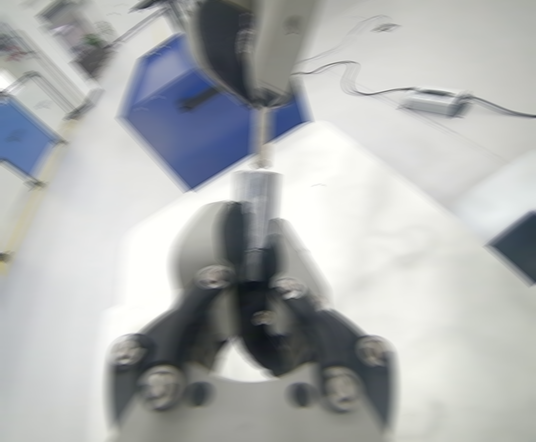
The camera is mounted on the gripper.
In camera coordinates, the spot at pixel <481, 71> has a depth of 133.1 cm.
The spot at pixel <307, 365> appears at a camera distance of 6.8 cm.
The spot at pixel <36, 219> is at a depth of 262.9 cm.
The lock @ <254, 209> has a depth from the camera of 10.7 cm.
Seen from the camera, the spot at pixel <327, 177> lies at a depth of 47.1 cm.
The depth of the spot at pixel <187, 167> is 66.1 cm.
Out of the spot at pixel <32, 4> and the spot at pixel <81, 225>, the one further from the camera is the spot at pixel <32, 4>.
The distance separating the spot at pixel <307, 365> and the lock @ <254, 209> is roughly 6.3 cm.
